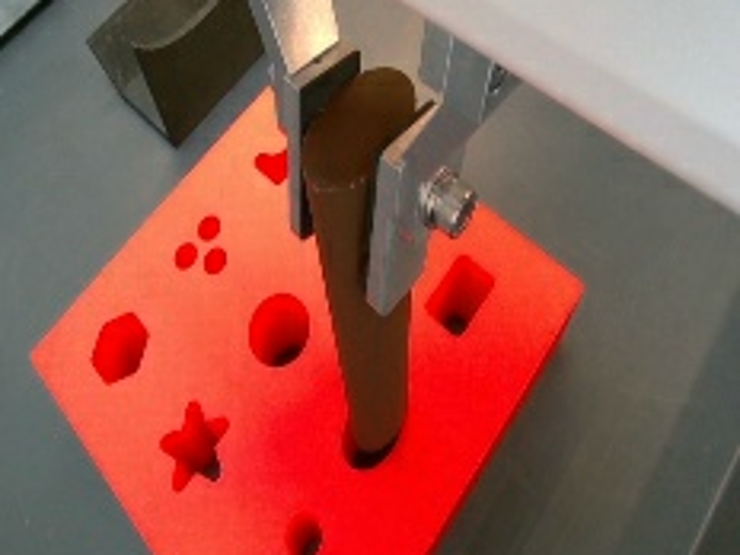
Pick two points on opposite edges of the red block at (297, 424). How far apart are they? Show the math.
True size ≈ 23.4 cm
Endpoints: (84, 293), (448, 517)
Size in pixels = √((448 − 84)² + (517 − 293)²) = 427 px
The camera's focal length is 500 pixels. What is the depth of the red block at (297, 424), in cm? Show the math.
Distance from the camera = focal length × true size ÷ size in pixels = 500 × 23.4 ÷ 427 = 27.4 cm
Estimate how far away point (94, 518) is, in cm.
30.9
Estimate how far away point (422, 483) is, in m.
0.24
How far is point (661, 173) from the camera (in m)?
0.34
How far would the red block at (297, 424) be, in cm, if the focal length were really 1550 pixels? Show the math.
Distance from the camera = focal length × true size ÷ size in pixels = 1550 × 23.4 ÷ 427 = 84.9 cm
